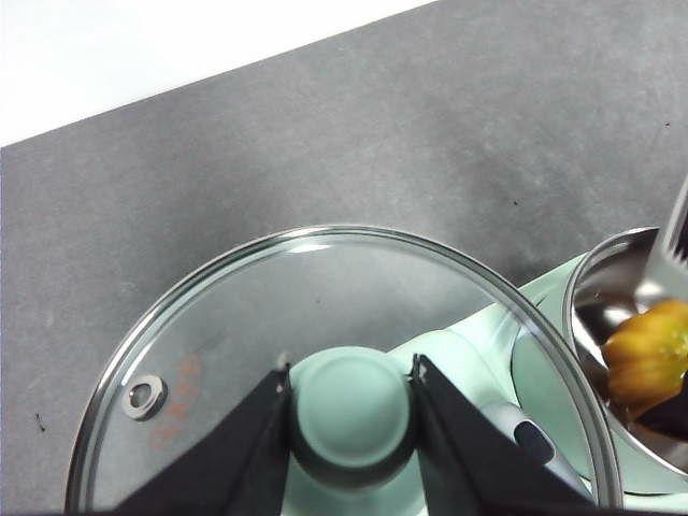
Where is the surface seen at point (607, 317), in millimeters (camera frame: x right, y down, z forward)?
(174, 40, 334)

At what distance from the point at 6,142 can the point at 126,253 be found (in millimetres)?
177

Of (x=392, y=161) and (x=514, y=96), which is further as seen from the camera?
(x=514, y=96)

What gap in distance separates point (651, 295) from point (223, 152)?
0.392 metres

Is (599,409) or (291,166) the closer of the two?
(599,409)

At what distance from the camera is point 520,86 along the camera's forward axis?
564 millimetres

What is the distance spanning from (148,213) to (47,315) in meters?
0.120

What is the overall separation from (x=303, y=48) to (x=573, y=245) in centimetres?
36.8

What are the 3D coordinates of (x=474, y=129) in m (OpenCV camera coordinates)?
(0.133, -0.140, 0.531)

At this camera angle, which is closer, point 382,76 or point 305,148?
point 305,148

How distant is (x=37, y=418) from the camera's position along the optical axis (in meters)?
0.371

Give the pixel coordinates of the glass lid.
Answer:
(324,290)

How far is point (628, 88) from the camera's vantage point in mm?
575

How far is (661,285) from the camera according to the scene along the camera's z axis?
306 millimetres

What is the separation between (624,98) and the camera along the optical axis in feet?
1.861

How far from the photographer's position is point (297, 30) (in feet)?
1.796

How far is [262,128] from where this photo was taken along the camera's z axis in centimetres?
51.2

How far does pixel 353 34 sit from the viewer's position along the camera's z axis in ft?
1.921
